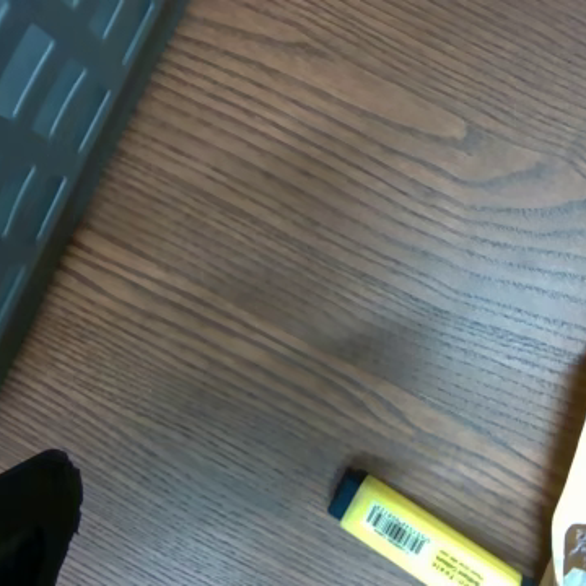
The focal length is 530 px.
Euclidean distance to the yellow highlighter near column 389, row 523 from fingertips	14.5 centimeters
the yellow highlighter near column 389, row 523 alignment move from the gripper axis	1.2 centimeters to the right / 11.4 centimeters down
